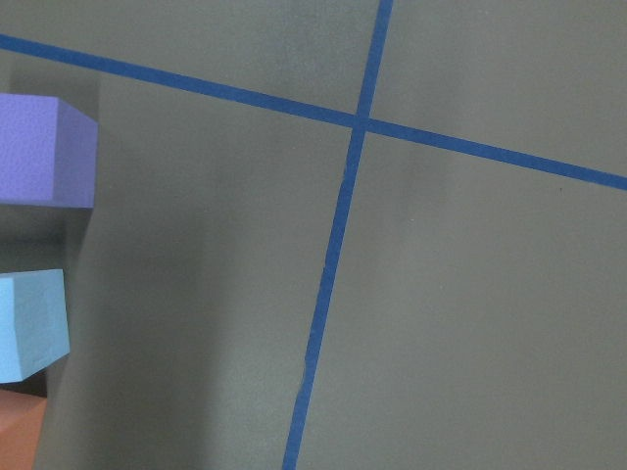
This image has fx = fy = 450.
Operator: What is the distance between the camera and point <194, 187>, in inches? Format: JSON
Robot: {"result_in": 12.9}
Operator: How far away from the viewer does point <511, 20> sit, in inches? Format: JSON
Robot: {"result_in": 13.8}
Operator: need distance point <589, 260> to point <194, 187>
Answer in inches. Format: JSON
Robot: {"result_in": 12.3}
